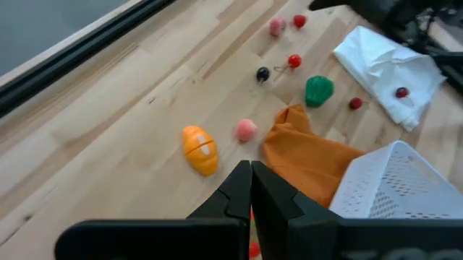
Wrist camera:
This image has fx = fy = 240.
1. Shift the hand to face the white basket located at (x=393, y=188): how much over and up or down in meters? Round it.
Right 0.27 metres and down 0.17 metres
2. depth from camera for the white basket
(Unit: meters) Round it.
0.40 metres
